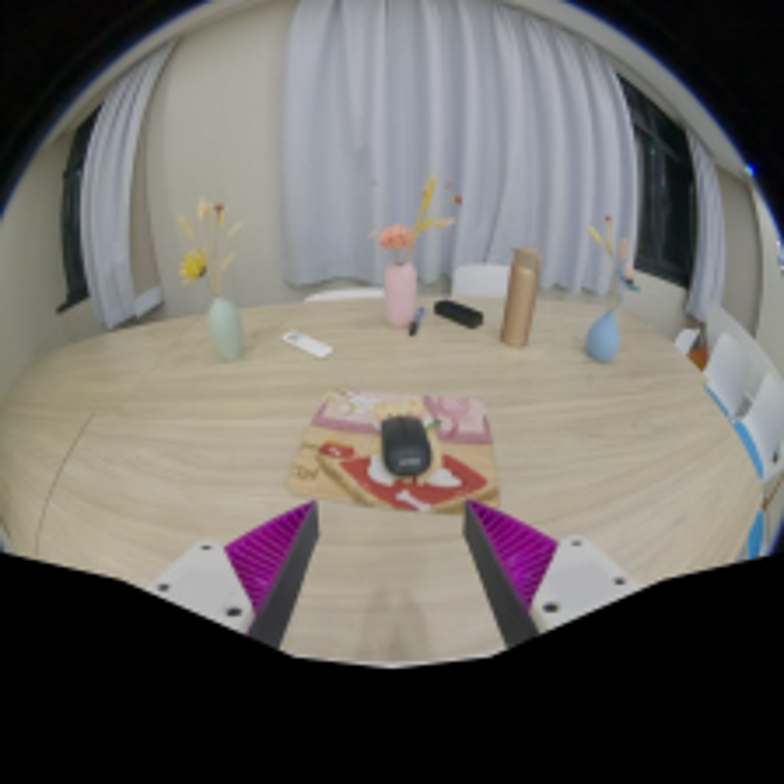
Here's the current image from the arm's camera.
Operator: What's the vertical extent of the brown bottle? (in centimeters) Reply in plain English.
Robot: It stands 20.7 cm high.
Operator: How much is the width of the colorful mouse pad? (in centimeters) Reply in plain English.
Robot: My estimate is 25.0 cm.
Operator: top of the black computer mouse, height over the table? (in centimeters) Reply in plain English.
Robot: Its top is 3.8 cm up.
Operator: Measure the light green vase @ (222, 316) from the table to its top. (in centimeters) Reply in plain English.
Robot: Its top is 13.0 cm up.
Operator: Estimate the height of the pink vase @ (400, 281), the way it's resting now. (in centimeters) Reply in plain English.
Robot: It stands 14.2 cm high.
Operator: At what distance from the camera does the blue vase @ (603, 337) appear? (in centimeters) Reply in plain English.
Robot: Somewhere near 55.1 cm.
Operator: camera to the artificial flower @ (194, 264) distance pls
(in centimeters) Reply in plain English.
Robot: Close to 43.9 cm.
